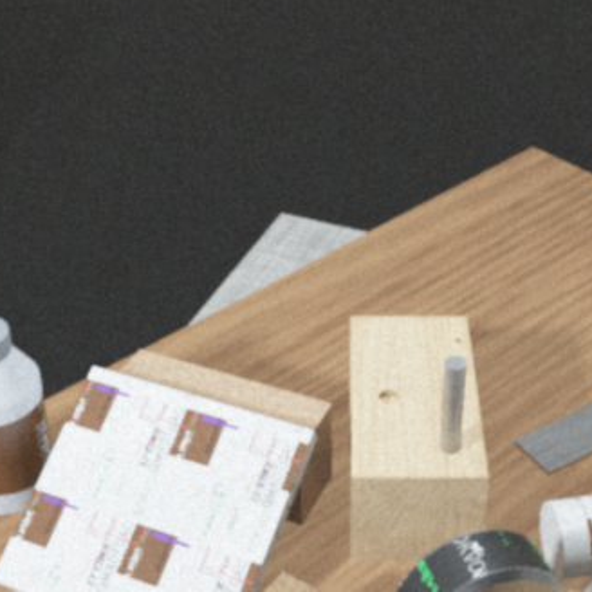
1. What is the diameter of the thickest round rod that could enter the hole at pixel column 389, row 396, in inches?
0.5
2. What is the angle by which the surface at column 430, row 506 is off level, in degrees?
90
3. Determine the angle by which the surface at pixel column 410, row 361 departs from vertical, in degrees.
90
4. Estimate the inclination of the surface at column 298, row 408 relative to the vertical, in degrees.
90
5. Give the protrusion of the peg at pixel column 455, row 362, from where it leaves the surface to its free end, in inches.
2.4
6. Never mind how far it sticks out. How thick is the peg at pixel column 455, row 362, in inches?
0.5
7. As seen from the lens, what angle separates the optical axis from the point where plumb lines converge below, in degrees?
54
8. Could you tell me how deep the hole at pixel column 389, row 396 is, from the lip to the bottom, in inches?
0.2
